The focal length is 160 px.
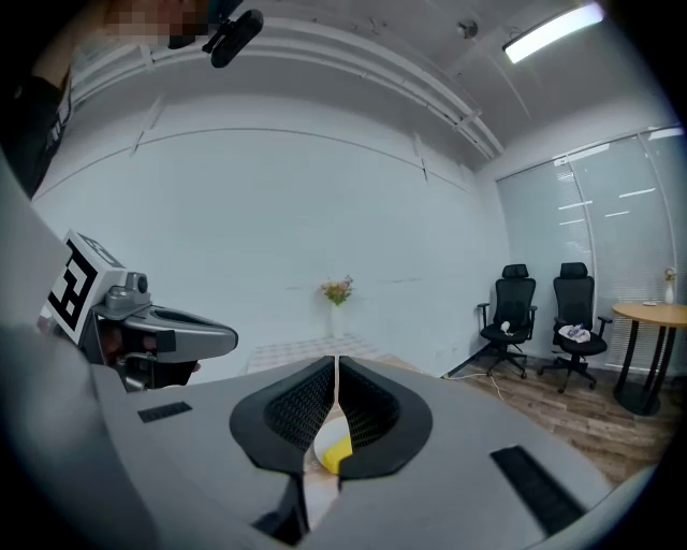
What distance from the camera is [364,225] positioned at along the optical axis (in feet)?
3.456

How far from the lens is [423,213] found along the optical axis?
4.180 feet

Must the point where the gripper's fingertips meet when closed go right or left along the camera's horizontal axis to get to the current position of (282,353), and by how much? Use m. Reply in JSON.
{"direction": "left", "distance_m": 0.269}

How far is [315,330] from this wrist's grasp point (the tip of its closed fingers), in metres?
0.858

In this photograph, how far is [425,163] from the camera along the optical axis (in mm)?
1363

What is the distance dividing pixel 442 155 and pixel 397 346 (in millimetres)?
2206

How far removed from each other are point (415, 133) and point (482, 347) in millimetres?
2752

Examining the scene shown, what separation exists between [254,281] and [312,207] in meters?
0.546

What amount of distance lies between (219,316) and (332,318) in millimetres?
624

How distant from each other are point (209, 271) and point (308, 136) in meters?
1.099

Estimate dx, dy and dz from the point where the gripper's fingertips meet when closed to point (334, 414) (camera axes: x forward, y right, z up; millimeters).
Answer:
(230, -11, -301)

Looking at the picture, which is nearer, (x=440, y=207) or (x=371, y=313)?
(x=371, y=313)

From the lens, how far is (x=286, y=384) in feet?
0.223

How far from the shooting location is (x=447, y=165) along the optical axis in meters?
1.528

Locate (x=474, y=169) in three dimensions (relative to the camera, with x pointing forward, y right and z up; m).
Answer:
(1.750, 1.997, 1.579)

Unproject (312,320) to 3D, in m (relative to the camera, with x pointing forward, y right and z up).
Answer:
(0.906, -0.164, -0.265)

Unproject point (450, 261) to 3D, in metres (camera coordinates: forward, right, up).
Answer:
(1.376, 1.041, 0.126)

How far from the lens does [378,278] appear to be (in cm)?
107.2

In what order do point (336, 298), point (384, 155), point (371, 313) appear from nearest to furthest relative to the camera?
point (336, 298)
point (371, 313)
point (384, 155)

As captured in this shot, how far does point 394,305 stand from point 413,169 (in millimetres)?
1259

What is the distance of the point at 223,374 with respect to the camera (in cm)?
70.6

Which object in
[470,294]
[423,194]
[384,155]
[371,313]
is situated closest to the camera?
[371,313]

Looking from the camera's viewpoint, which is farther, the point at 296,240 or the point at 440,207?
the point at 440,207

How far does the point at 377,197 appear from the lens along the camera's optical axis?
110.5 centimetres

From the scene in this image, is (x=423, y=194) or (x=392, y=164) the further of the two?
(x=423, y=194)

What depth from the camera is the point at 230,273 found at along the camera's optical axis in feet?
2.497

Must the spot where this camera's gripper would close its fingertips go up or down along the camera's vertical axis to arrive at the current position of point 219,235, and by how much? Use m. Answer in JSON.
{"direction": "up", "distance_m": 0.264}
